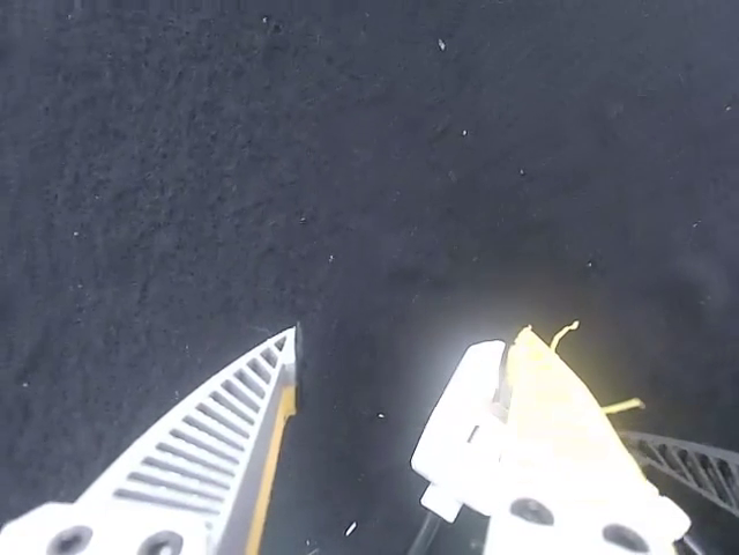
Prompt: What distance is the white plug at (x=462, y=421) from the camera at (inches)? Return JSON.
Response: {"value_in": 6.5}

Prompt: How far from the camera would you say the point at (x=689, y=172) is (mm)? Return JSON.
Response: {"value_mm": 233}

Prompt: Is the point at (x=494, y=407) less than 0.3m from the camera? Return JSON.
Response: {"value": true}

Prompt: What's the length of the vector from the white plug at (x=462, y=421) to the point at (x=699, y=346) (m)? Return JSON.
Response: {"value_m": 0.112}

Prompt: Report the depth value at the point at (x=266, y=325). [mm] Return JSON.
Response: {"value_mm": 173}

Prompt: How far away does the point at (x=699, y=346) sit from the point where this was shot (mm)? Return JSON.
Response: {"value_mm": 208}

